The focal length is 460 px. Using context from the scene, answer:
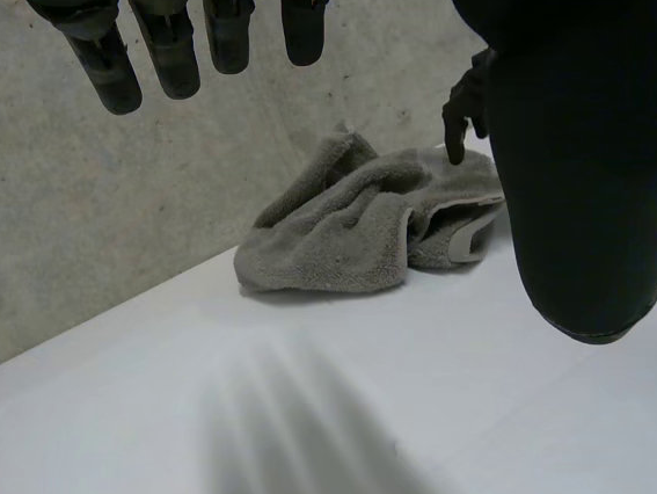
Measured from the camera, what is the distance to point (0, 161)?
576mm

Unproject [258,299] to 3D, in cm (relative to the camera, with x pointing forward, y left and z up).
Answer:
(45.6, 7.0, -5.3)

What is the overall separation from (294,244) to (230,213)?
0.962ft

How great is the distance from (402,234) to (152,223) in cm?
43.7

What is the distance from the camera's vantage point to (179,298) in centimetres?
59.1

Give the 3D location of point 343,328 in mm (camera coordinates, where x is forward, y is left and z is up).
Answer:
(354, -12, -63)

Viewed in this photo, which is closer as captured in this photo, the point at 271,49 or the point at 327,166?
the point at 327,166

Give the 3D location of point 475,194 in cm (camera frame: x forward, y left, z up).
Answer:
(35.9, -11.6, 4.2)

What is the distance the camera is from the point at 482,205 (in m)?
0.363

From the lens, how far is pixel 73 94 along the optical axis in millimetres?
590

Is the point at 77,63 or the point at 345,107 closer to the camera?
the point at 77,63

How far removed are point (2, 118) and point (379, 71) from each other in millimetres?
544

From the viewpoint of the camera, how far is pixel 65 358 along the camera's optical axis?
0.540 meters

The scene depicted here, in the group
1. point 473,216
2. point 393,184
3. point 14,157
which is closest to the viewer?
point 473,216

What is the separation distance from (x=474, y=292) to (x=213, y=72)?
0.508m

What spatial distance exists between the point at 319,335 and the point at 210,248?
0.386 m

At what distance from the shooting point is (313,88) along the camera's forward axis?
0.709 m

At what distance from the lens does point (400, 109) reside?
2.529 ft

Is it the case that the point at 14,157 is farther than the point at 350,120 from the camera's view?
No

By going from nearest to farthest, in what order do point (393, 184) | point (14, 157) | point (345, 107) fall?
point (393, 184), point (14, 157), point (345, 107)

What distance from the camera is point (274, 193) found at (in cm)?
71.9

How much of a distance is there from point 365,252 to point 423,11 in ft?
1.806

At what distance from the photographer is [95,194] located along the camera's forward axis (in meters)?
0.625
